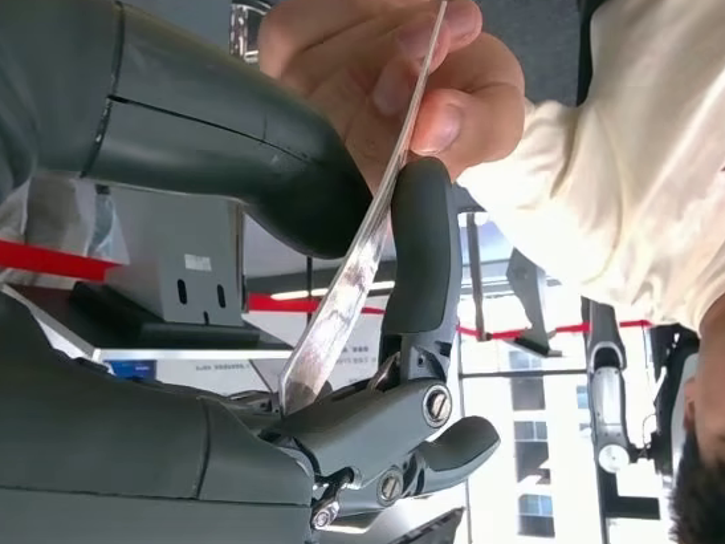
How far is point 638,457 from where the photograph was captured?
165.9 centimetres

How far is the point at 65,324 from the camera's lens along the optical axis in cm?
92.1

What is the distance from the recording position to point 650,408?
1.73 metres

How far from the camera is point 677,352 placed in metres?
1.63

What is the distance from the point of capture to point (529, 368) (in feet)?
17.33
